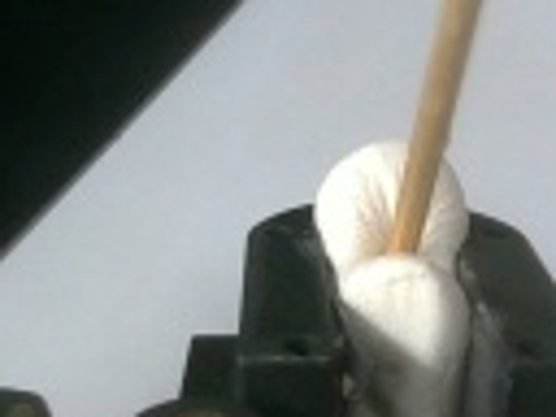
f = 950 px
Prompt: The white marshmallow located at (x=397, y=306) vs the point at (x=62, y=115): is the first one farther from the camera? Write 1 for yes and 0 for no.
Response: 0

Prompt: The point at (x=110, y=288) vs the point at (x=67, y=2): is the first one farther from the camera? Write 1 for yes and 0 for no.
Response: 0

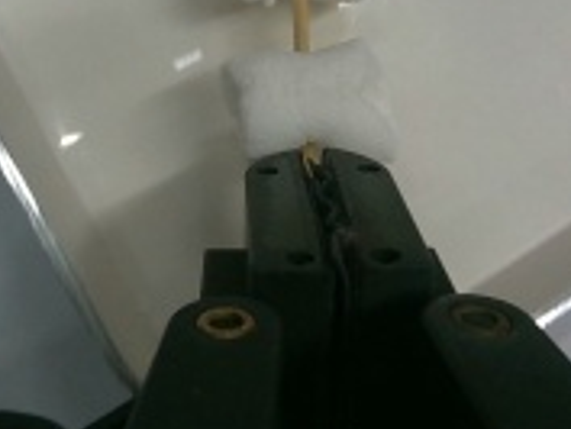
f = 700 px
Prompt: The point at (x=282, y=156) vs the point at (x=40, y=117): is the first one farther from the camera? Write 1 for yes and 0 for no.
Response: 0

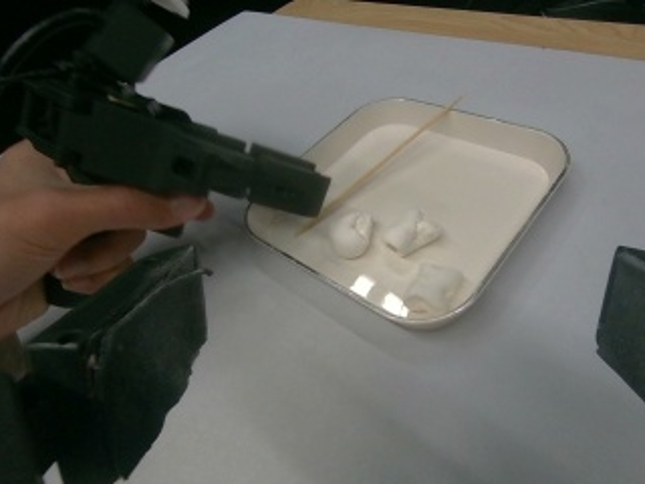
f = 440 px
Prompt: The tray located at (x=535, y=176) vs the point at (x=230, y=87): is the first one farther from the camera? Write 1 for yes and 0 for no.
Response: 0

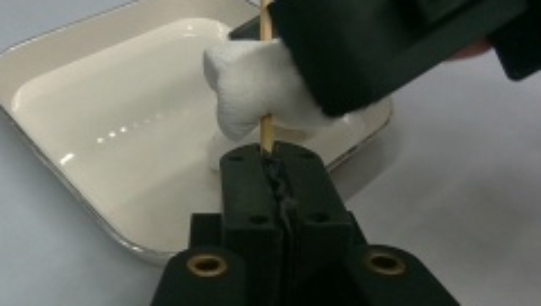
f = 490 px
Prompt: The white tray located at (x=80, y=91) vs the marshmallow located at (x=250, y=91): is the first one farther from the camera? Write 1 for yes and 0 for no.
Response: 1

